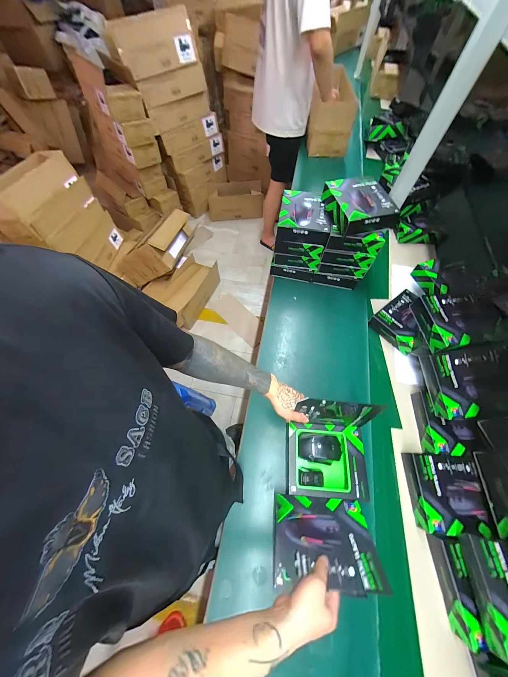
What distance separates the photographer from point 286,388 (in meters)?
0.53

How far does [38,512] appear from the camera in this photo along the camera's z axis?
0.512 feet

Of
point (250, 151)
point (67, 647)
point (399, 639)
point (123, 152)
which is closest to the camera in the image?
point (67, 647)

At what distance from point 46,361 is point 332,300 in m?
0.79

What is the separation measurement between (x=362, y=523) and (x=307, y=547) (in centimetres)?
13.2

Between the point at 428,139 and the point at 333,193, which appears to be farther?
the point at 333,193

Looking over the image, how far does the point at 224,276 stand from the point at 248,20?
1.34m

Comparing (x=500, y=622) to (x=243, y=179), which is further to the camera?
(x=243, y=179)

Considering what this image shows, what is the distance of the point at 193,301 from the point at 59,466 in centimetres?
148.3

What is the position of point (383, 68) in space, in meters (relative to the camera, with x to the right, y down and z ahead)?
(0.786, -1.641, 1.385)

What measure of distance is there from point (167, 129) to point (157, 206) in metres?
0.49

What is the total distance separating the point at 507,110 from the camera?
147.5 centimetres

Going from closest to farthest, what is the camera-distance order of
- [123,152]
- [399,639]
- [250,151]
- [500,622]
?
[500,622] < [399,639] < [123,152] < [250,151]

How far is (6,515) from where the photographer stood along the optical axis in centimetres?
14.3

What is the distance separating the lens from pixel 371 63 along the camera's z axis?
1652 mm

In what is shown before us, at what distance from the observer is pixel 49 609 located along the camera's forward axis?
0.506ft

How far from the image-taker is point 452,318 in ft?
1.97

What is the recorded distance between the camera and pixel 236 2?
127.6 cm

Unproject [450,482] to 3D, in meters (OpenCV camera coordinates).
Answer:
(0.453, 0.334, 0.528)

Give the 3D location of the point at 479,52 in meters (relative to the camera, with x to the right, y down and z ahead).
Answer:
(0.407, -0.516, 0.412)

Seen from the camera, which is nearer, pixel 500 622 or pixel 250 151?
pixel 500 622

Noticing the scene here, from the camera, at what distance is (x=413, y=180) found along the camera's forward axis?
600 millimetres

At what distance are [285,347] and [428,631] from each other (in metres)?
0.70
